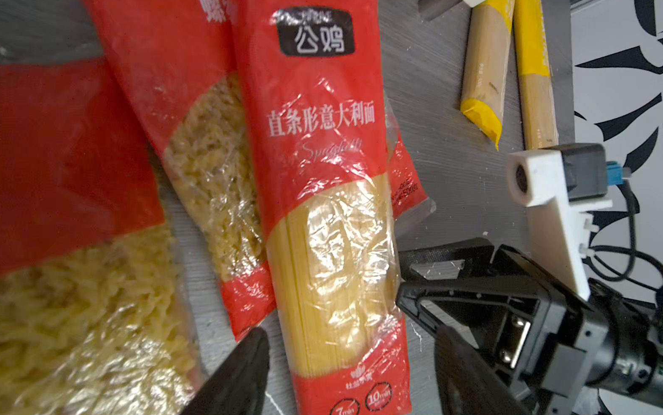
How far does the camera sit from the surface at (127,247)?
The camera is 13.7 cm from the surface at (127,247).
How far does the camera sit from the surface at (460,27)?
The camera is 34.0 cm from the surface at (460,27).
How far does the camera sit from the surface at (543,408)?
The camera is 16.0 cm from the surface at (543,408).
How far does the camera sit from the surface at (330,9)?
The camera is 13.6 cm from the surface at (330,9).
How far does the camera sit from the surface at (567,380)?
The camera is 15.2 cm from the surface at (567,380).
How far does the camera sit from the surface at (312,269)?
The camera is 16.6 cm from the surface at (312,269).
